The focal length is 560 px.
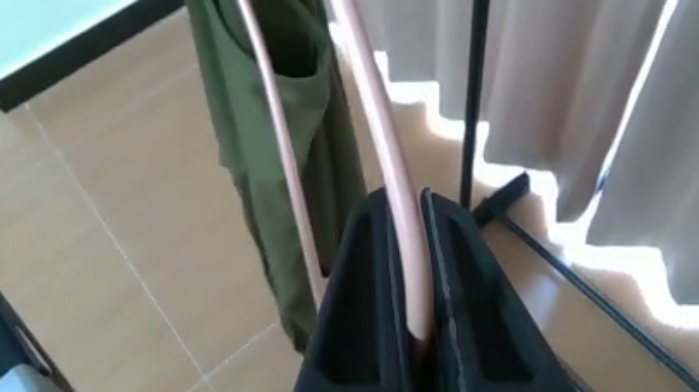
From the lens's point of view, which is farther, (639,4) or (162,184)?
(162,184)

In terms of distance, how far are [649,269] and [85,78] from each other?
152.1 cm

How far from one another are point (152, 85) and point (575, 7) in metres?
1.164

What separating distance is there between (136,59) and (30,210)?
0.516 metres

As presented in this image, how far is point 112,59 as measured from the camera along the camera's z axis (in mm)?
1653

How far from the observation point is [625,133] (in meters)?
0.878

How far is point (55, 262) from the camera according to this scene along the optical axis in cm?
131.6

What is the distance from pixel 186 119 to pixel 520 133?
0.853 metres

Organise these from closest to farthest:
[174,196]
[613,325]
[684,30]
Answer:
1. [684,30]
2. [613,325]
3. [174,196]

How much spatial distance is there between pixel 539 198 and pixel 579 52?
1.275ft

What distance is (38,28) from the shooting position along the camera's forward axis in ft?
5.213

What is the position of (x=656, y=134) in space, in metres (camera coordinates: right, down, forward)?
(0.456, -0.090, 0.821)

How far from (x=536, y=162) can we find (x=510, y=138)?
6.9 centimetres

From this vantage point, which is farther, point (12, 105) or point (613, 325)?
point (12, 105)

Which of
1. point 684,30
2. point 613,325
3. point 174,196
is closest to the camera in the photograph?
point 684,30

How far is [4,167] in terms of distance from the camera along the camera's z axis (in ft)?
4.943

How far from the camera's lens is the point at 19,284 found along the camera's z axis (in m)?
1.302

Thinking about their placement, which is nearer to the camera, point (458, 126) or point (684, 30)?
point (684, 30)

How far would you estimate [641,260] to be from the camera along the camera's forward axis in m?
1.031

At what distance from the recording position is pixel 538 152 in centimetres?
105.6

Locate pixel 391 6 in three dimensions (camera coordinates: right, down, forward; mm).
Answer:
(83, -367, 1110)

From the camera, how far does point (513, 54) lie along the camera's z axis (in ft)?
3.108

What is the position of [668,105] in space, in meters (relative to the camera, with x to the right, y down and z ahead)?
(0.442, -0.125, 0.768)
